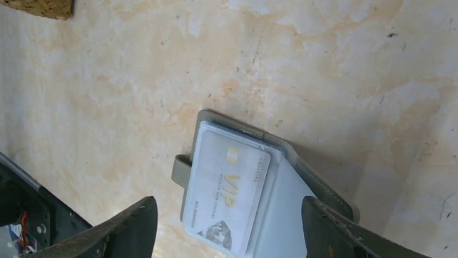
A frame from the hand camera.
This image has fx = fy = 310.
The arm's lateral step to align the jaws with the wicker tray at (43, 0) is 180 mm to the left.
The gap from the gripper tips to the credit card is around 74 mm.
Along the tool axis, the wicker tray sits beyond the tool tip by 221 mm.
